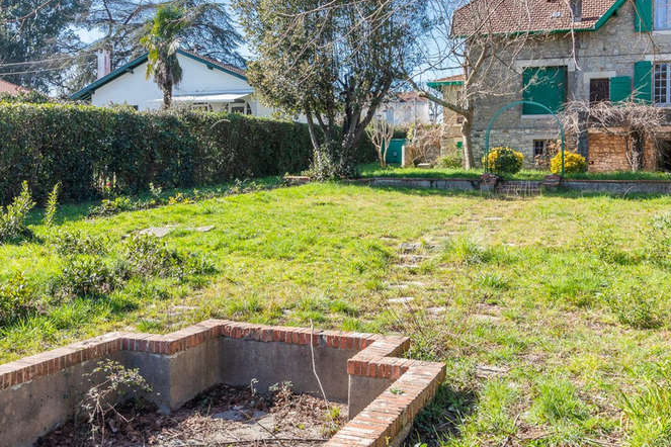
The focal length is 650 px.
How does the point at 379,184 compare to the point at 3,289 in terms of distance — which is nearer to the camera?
the point at 3,289

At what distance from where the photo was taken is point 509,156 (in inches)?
688

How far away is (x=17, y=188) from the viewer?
10.9 m

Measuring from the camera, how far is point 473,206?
1222 cm

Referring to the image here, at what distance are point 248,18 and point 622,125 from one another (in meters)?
11.6

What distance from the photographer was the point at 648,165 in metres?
20.6

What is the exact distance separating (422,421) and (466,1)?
243 cm

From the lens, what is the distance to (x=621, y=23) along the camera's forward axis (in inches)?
831

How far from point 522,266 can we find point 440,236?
7.60 feet

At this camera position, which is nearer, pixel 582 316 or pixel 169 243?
pixel 582 316

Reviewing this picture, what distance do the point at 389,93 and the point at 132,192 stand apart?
7.53 m

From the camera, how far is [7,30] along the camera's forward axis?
292cm

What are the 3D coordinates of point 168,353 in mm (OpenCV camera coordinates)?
(-936, 727, 3601)

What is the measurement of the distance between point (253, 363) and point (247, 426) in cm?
66

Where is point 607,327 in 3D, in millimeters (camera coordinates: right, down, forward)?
(1841, 703, 4462)

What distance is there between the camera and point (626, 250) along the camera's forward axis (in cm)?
677

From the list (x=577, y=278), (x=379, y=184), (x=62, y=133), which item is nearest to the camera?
(x=577, y=278)

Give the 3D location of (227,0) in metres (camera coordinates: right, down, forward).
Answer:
(-0.52, -1.08, 3.11)

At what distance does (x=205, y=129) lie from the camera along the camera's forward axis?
15.8 meters

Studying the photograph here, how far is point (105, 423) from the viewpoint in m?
3.40

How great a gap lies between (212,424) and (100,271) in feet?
8.14

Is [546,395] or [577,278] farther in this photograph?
[577,278]

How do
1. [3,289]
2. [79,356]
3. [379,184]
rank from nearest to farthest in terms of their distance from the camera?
[79,356], [3,289], [379,184]
